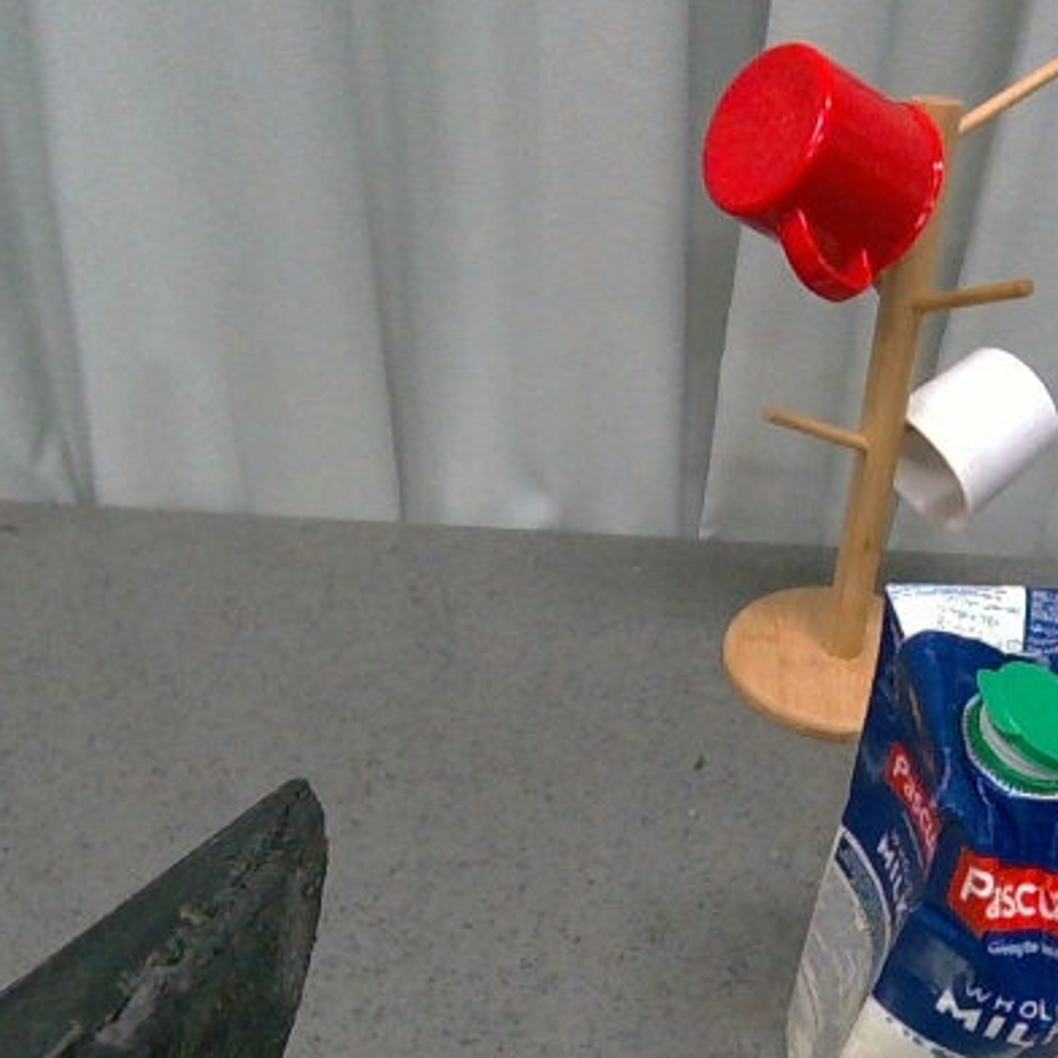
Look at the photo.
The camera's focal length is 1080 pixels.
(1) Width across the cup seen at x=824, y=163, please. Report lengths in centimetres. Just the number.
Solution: 9.0
